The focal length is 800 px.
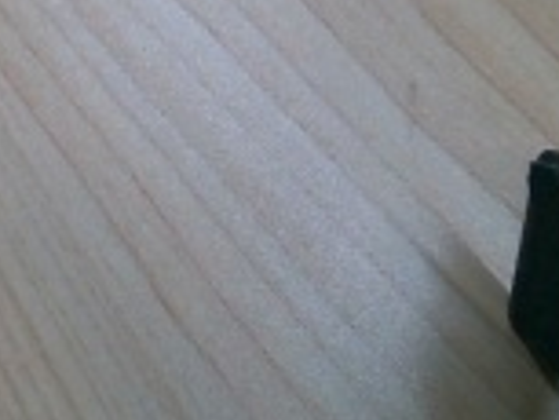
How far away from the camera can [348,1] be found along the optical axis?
125 millimetres

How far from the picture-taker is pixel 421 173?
4.55 inches

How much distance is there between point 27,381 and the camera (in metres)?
0.093

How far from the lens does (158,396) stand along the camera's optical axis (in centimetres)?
9.6

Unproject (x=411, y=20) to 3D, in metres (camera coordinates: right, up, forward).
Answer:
(0.019, 0.029, 0.126)

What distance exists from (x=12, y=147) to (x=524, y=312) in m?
0.068

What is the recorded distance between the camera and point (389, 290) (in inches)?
4.25

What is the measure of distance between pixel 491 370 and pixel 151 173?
0.049 metres

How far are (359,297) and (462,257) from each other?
1.5 centimetres

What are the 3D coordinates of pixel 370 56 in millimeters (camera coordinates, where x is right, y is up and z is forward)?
(13, 23, 122)

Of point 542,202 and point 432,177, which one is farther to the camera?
point 432,177

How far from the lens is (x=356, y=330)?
0.345ft

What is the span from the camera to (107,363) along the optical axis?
0.317 feet

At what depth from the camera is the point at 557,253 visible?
0.297ft

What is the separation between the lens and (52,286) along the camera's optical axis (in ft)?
0.324

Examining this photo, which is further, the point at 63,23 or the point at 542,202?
the point at 63,23

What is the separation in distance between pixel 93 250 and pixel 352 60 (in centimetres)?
4.8

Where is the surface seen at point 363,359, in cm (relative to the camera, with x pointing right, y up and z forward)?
(0.9, -1.8, 10.4)

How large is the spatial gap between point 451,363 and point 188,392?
0.107 feet
